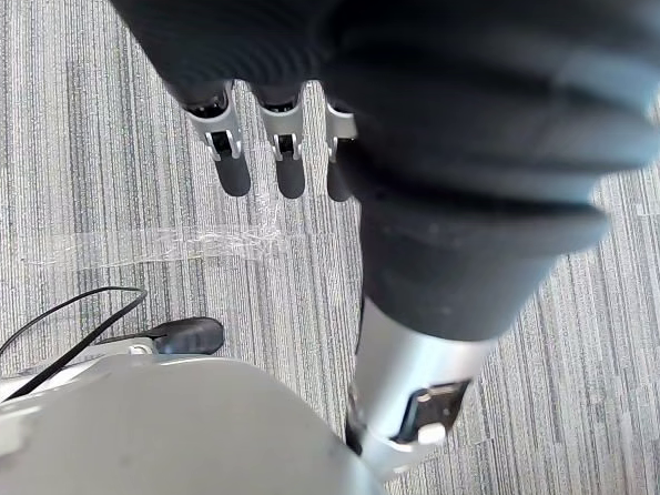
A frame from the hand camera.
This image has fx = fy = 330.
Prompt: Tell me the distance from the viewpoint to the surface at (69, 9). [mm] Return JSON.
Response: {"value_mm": 552}

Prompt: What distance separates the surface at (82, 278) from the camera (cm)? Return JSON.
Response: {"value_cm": 52.2}

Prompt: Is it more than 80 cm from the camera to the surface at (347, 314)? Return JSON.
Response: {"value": false}

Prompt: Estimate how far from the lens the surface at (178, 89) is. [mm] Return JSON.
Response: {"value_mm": 76}

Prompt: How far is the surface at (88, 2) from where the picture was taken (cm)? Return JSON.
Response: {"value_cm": 56.2}

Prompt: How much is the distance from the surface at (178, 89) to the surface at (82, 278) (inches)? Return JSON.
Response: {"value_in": 22.5}

